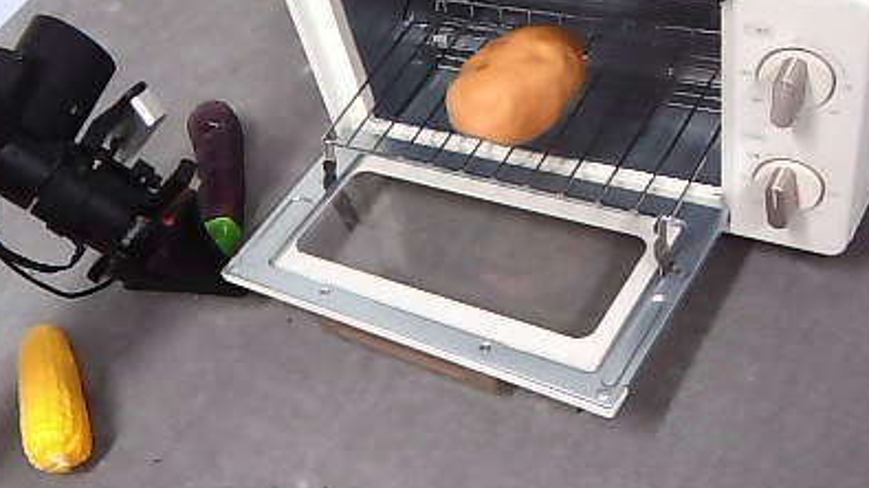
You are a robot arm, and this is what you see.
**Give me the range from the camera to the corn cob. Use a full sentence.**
The range from the camera to the corn cob is 683 millimetres.

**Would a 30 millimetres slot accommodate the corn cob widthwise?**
no

